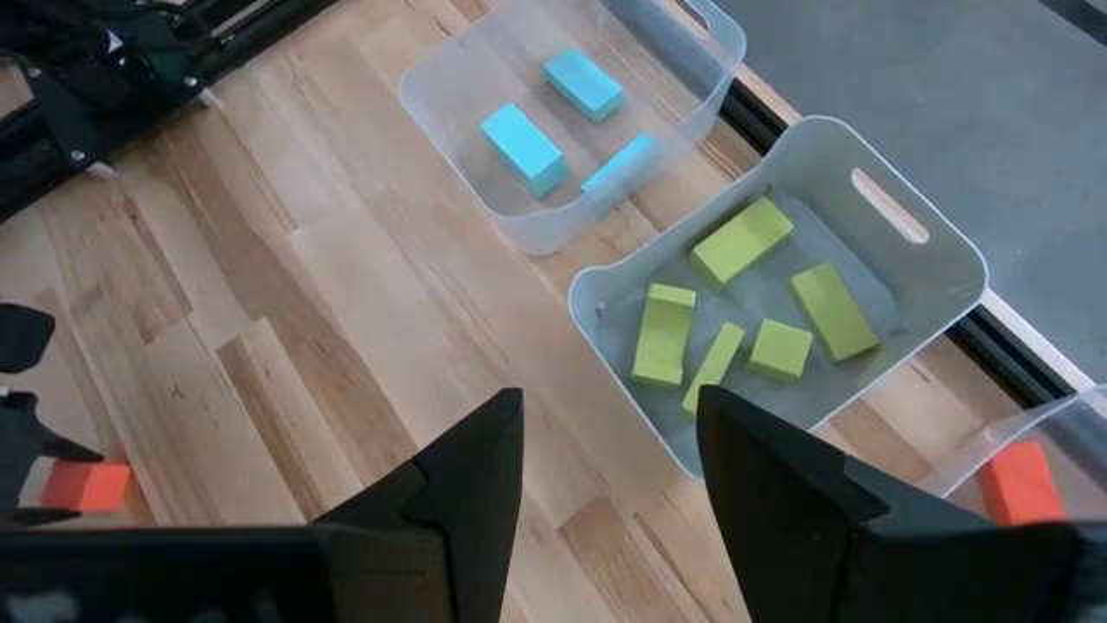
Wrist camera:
Would the light blue block seen at (578, 78) make it through a 2cm-wide passage?
1) Yes
2) No
2
Distance from camera: which is greater, the lime green block seen at (751, 234) or the light blue block seen at (578, 78)?
1) the lime green block
2) the light blue block
2
What's the actual width across the lime green block seen at (751, 234)?
1) 3cm
2) 5cm
1
If I drew a straight line from the light blue block seen at (578, 78) to the lime green block seen at (751, 234), how long would it be?
1) 18cm
2) 9cm
1
How long does the lime green block seen at (751, 234) measure from end to end?
1) 7cm
2) 12cm
1
